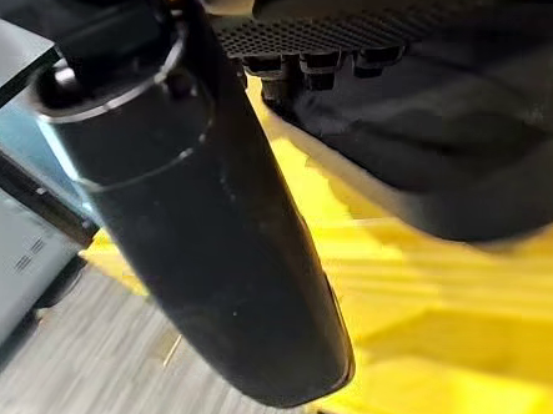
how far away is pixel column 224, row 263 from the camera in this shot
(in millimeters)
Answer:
Close to 65 mm.
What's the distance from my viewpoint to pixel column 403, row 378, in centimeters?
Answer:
Maybe 16.4 cm.
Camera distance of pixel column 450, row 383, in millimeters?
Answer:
Approximately 153 mm.
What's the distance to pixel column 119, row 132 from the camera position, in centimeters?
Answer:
Around 5.2 cm.
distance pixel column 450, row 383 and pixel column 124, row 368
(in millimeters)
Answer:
About 1302 mm apart.
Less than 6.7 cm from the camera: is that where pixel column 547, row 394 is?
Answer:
no
